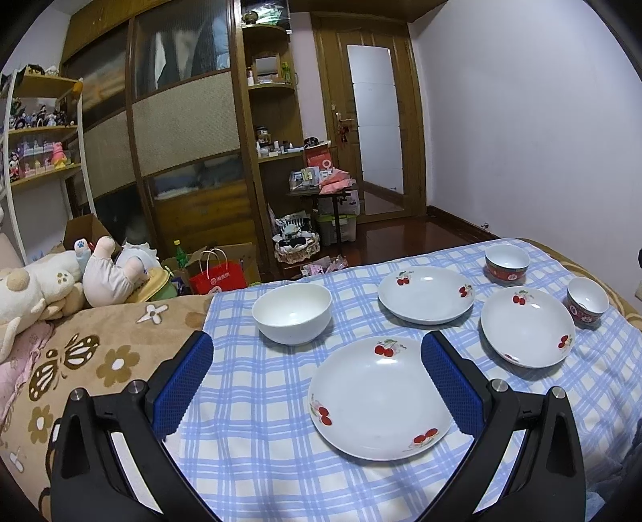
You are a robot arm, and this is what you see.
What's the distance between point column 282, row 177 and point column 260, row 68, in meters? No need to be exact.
It comes to 0.77 m.
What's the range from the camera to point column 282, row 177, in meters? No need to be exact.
The depth is 1.53 m.
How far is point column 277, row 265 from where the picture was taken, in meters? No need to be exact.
1.46 m, roughly.
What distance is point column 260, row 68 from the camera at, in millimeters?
It's 1189 mm away.
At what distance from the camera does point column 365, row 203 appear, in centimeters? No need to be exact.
It's about 218 cm away.
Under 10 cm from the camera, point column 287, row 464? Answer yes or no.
no
